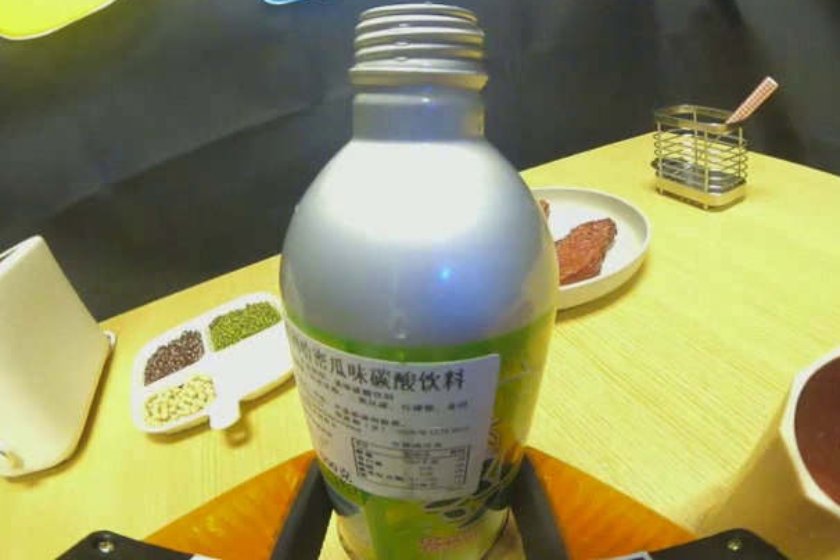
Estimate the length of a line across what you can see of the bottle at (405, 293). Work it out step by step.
Physical size ≈ 5.5 cm
Endpoints: (286, 314), (556, 267)
Size in pixels = √((556 - 286)² + (314 - 267)²) = 274 px
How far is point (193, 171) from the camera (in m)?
0.487
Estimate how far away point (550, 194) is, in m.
0.431
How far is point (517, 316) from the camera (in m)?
0.083
